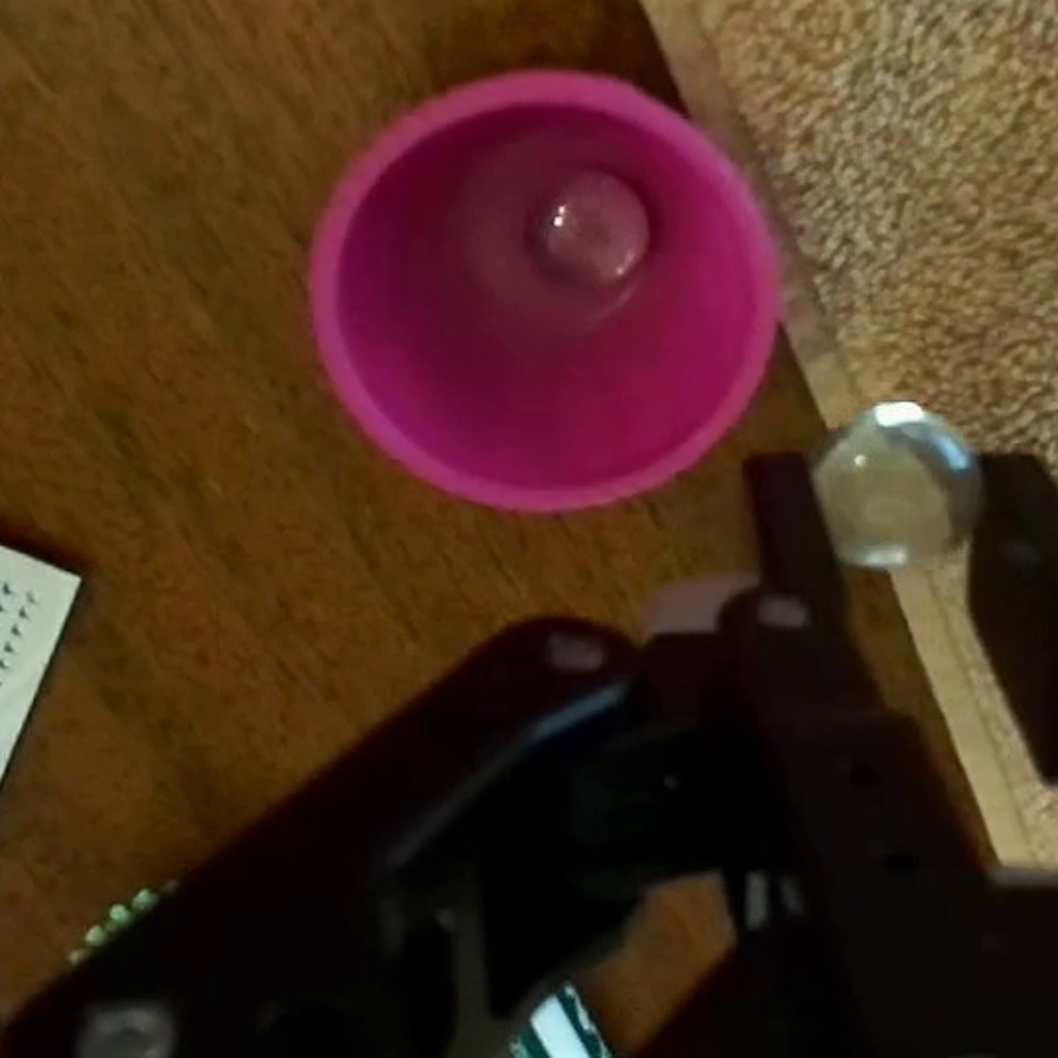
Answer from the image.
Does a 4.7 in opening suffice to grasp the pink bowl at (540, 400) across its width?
Yes.
